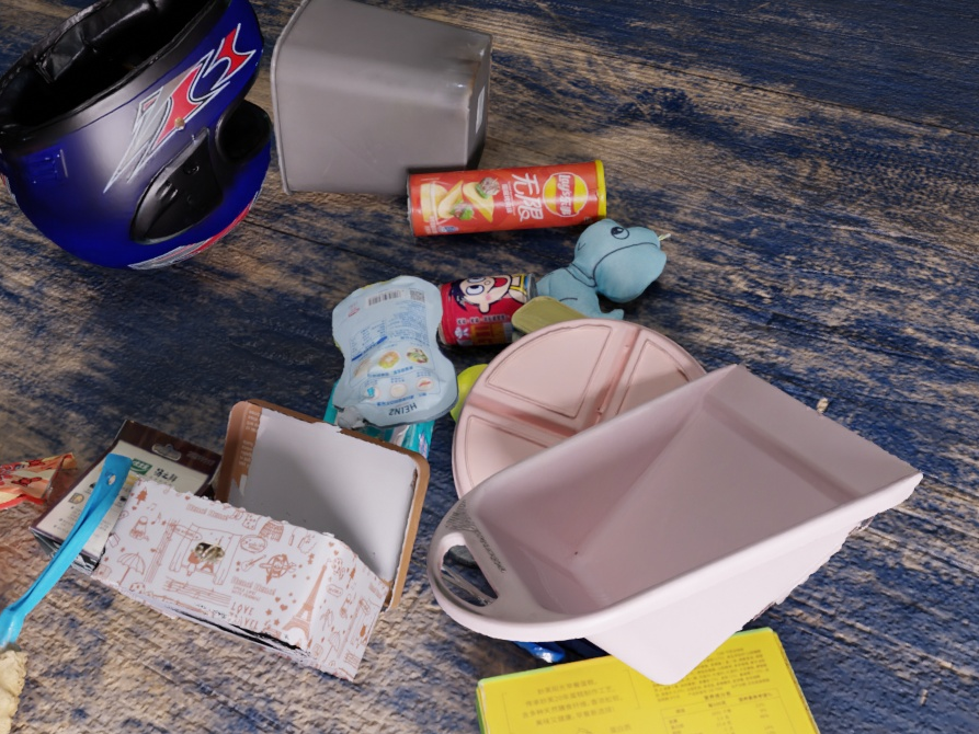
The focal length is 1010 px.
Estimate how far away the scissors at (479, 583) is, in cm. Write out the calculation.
Edge pixels: (450, 550), (597, 657)
Real size across the view ≈ 13.4 cm
Apparent size = sqrt((597 - 450)^2 + (657 - 550)^2) = 182 px
Distance = focal length * real size / apparent size = 1010 * 13.4 / 182 = 74.4 cm
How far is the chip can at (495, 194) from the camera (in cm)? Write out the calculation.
Edge pixels: (407, 206), (606, 191)
Real size across the view ≈ 21.9 cm
Apparent size = sqrt((606 - 407)^2 + (206 - 191)^2) = 200 px
Distance = focal length * real size / apparent size = 1010 * 21.9 / 200 = 110.6 cm
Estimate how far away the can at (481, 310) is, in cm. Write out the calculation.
Edge pixels: (441, 294), (535, 294)
Real size across the view ≈ 9.2 cm
Apparent size = 535 - 441 = 94 px
Distance = focal length * real size / apparent size = 1010 * 9.2 / 94 = 98.9 cm
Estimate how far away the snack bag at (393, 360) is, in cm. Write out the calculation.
Edge pixels: (394, 277), (393, 426)
Real size across the view ≈ 13.3 cm
Apparent size = sqrt((394 - 393)^2 + (426 - 277)^2) = 149 px
Distance = focal length * real size / apparent size = 1010 * 13.3 / 149 = 90.2 cm
